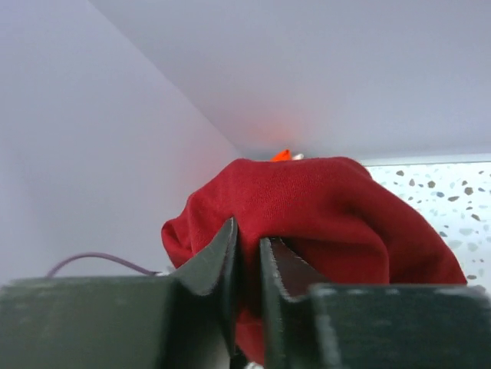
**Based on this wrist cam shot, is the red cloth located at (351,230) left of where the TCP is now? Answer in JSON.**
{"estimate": false}

